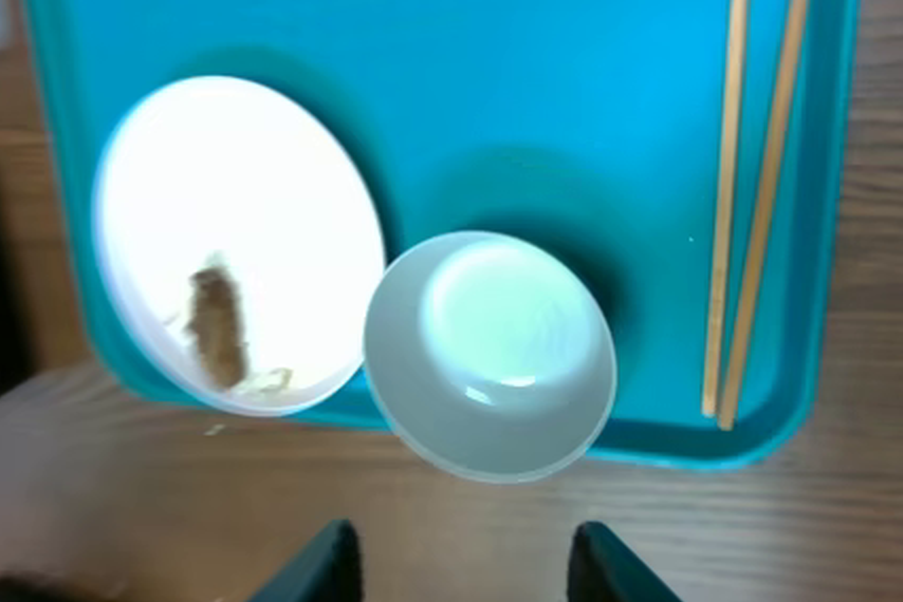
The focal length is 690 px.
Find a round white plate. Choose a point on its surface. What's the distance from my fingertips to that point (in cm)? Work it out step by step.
Where the fingertips would meet: at (460, 557), depth ≈ 9.5 cm
Round white plate: at (229, 184), depth ≈ 37.9 cm
Ahead = object depth - fingertip depth = 37.9 - 9.5 = 28.4 cm
Right of the fingertips ≈ -12.8 cm
Down from the fingertips ≈ -10.2 cm
Total distance = √(ahead² + right² + down²) = √(28.4² + (-12.8)² + (-10.2)²) = 32.8 cm
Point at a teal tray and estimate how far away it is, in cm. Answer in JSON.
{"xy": [502, 55], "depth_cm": 31.8}
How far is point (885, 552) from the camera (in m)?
0.321
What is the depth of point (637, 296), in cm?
32.8
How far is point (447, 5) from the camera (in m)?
0.321
